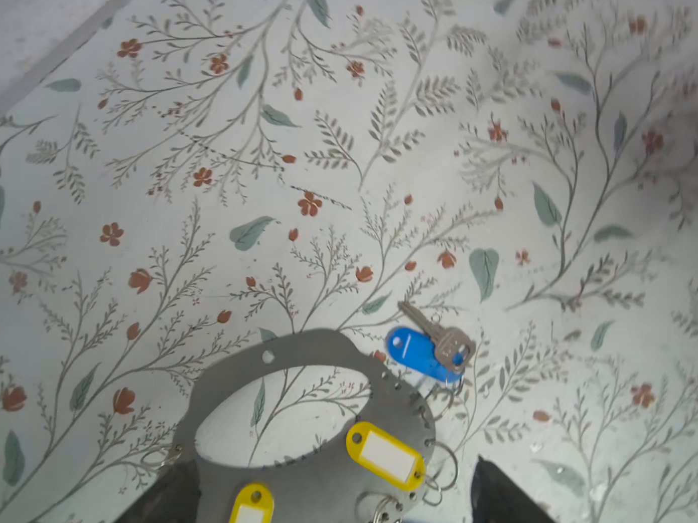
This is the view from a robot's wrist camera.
### How far is the fingertip position from the keys seen at (440, 339)?
139 mm

